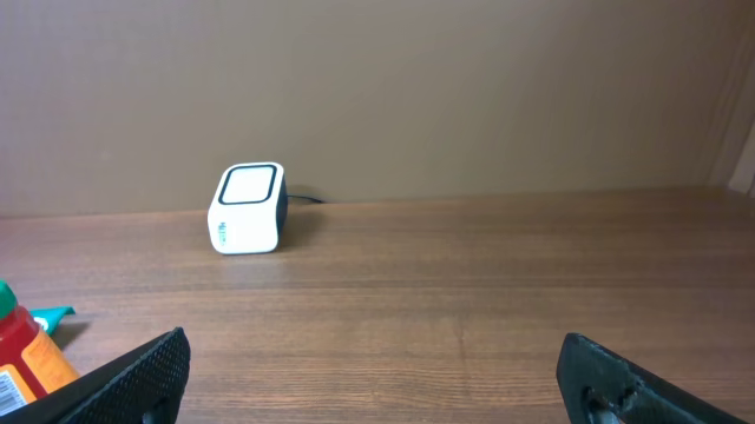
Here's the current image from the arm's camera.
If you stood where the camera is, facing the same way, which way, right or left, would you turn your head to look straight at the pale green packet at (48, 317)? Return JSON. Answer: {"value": "left"}
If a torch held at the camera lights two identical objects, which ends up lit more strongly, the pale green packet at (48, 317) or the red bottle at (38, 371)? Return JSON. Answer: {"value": "the red bottle"}
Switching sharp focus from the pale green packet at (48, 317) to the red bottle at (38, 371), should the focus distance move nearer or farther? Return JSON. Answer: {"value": "nearer"}
